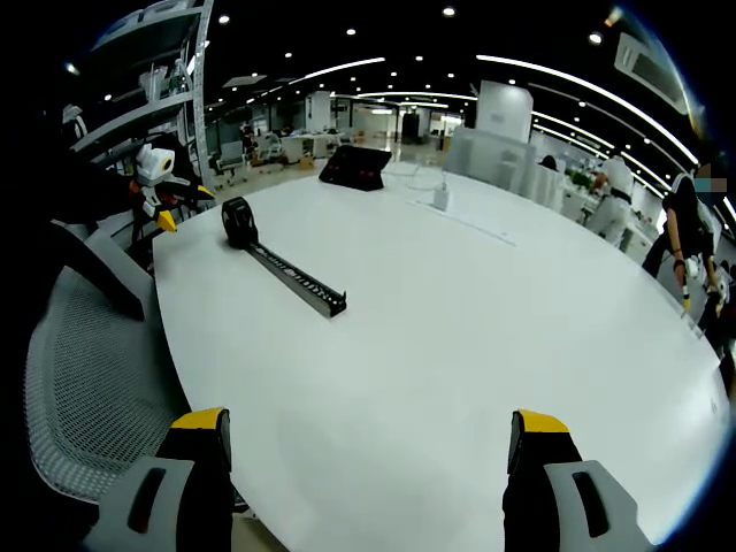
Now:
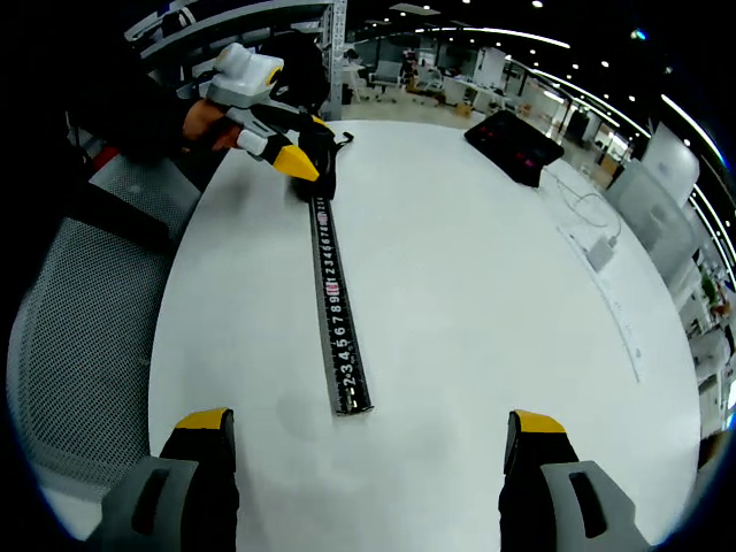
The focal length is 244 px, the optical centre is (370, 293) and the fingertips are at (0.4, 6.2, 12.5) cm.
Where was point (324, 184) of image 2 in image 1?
[244, 234]
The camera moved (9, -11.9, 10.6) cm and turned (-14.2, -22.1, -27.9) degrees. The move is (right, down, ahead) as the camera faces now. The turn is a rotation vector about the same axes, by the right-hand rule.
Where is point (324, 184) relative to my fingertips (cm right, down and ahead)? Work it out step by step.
Same point in image 1: (244, 234)
Lens distortion: too large to triangulate
Estimated depth ≈ 27.6 cm
Right of the camera ≈ -5.6 cm
Down from the camera ≈ -13.5 cm
Offset = (right, down, depth) - fingertips = (-5.6, -13.5, 27.6) - (0.4, 6.2, 12.5) = (-6.0, -19.7, 15.1) cm
Is that point where the fingertips would close? no
